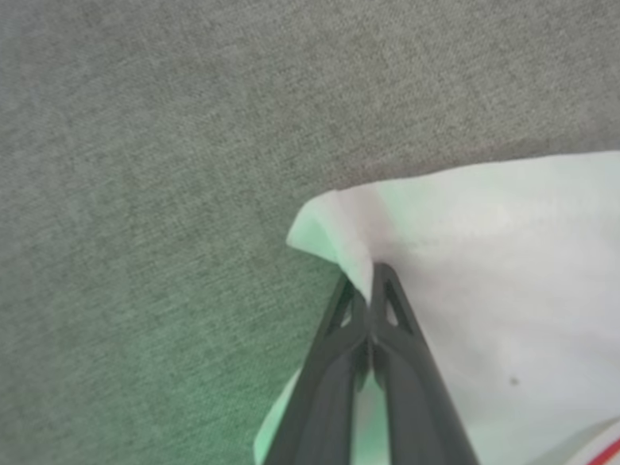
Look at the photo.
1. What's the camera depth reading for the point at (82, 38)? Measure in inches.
Around 4.5 inches
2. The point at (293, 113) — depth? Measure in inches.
Around 4.2 inches
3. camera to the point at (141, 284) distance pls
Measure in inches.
Around 4.4 inches
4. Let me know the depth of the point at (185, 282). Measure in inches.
Around 4.4 inches
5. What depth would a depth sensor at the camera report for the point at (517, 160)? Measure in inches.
Around 3.6 inches
